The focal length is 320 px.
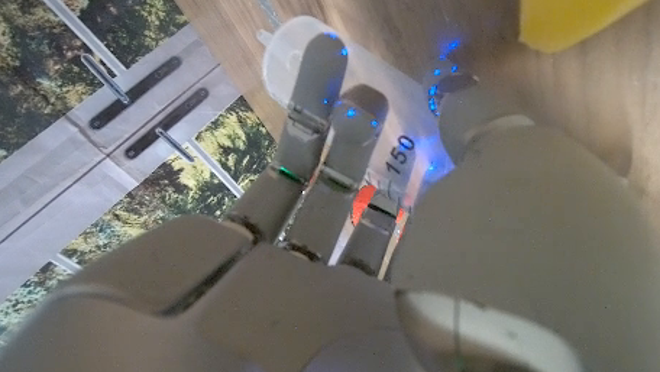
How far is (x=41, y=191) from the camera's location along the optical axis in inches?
16.02

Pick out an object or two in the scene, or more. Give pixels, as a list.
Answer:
- syringe (394, 154)

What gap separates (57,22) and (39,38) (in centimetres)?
2.3

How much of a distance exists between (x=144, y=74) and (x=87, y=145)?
0.101 metres

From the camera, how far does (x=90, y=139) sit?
0.424m

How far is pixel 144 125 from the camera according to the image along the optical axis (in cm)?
45.0

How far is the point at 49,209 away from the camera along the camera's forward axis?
0.413 meters

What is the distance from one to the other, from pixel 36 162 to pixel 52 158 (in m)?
0.013

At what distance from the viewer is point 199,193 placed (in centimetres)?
50.2

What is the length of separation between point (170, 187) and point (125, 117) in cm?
9.5

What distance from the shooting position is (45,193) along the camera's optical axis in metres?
0.409

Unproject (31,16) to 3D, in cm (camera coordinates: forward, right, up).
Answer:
(38.3, -30.4, 16.2)

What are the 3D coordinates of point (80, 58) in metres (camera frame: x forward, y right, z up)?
(0.408, -0.275, 0.132)

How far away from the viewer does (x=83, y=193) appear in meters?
0.427

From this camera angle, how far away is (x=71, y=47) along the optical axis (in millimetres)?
403
